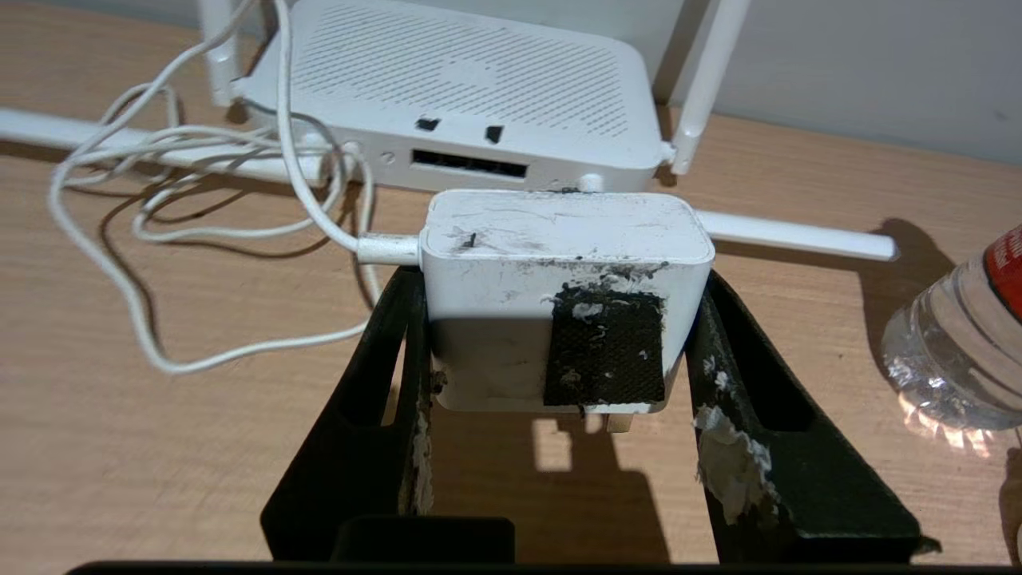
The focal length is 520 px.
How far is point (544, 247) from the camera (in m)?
0.10
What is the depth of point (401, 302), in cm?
10.6
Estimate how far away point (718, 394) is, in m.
0.09
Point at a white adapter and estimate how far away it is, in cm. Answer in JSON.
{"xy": [516, 246], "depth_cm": 10.1}
